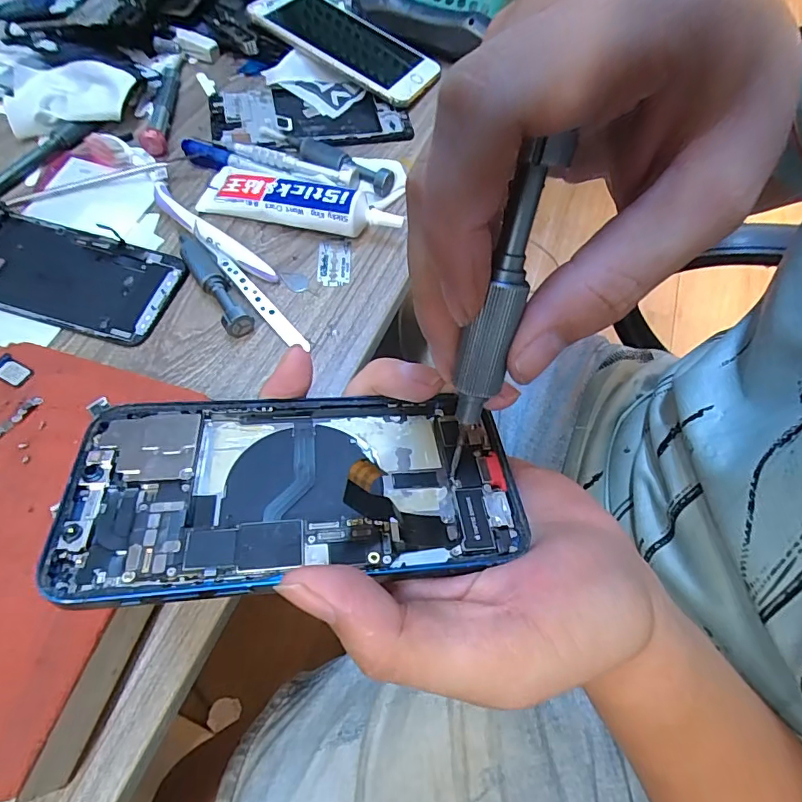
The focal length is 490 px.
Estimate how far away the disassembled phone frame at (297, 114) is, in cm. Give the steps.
Edge pixels: (210, 113), (410, 122)
Physical span across the view ≈ 16.0 cm
Span in pixels = √((410 - 210)² + (122 - 113)²) = 200 px
Distance from the camera = focal length × physical span / span in pixels = 490 × 16.0 / 200 = 39.2 cm
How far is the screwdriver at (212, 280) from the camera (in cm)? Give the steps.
Edge pixels: (181, 235), (247, 335)
Physical span across the view ≈ 7.5 cm
Span in pixels = √((247 - 181)² + (335 - 235)²) = 120 px
Distance from the camera = focal length × physical span / span in pixels = 490 × 7.5 / 120 = 30.6 cm
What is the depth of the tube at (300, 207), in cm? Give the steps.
Edge pixels: (207, 189), (405, 222)
Physical span across the view ≈ 13.7 cm
Span in pixels = √((405 - 207)² + (222 - 189)²) = 201 px
Distance from the camera = focal length × physical span / span in pixels = 490 × 13.7 / 201 = 33.4 cm
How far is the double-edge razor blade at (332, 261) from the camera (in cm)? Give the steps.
Edge pixels: (333, 241), (333, 287)
Physical span across the view ≈ 3.1 cm
Span in pixels = 287 - 241 = 46 px
Distance from the camera = focal length × physical span / span in pixels = 490 × 3.1 / 46 = 33.0 cm
